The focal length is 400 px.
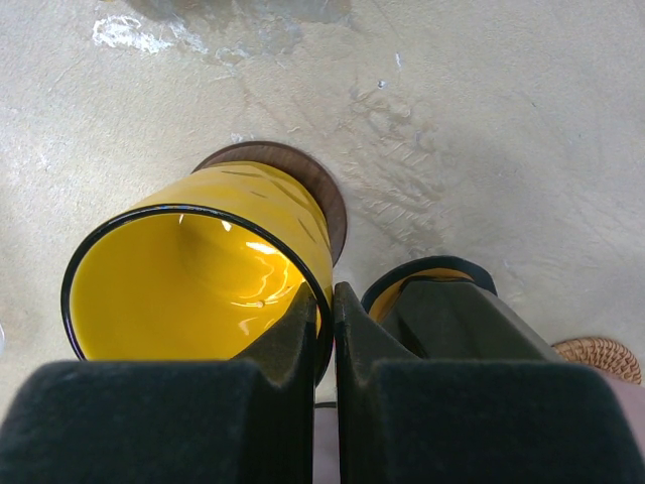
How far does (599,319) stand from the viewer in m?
0.258

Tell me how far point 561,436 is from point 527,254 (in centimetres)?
22.9

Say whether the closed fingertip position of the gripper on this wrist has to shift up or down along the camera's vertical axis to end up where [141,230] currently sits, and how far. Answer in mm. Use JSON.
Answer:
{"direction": "up", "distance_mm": 22}

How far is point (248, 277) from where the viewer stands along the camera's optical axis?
0.191 meters

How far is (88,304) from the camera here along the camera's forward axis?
0.438ft

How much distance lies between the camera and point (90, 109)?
0.188 metres

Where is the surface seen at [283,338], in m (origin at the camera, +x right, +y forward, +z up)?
(-0.010, 0.091, -0.021)

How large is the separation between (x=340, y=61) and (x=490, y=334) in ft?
0.459

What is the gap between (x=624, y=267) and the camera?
244 millimetres

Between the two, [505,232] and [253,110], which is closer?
[253,110]

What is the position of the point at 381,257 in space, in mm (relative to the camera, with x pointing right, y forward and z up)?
(30, 229, -6)

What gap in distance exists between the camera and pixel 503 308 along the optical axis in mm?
184

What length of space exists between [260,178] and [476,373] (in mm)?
145

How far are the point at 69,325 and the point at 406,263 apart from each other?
0.167 metres

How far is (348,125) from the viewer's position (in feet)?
0.653

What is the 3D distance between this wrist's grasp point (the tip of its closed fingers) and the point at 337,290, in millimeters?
18

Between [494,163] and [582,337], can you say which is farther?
[582,337]

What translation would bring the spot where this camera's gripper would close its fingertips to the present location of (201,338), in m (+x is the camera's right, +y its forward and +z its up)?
(-0.054, 0.021, -0.024)

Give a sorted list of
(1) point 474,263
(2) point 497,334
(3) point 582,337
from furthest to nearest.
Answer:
(3) point 582,337, (1) point 474,263, (2) point 497,334

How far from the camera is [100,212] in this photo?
0.208 m

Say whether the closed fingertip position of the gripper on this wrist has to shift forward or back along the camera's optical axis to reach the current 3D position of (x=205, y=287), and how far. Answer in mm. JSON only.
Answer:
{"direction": "forward", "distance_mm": 38}

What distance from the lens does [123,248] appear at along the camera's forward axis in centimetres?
14.3

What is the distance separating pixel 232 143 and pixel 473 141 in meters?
0.124

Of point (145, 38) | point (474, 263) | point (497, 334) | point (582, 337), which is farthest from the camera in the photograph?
point (582, 337)

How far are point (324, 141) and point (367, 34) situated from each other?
53 millimetres

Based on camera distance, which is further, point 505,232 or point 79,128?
point 505,232

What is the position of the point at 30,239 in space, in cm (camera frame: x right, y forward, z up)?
(-16.1, 21.0, 0.4)
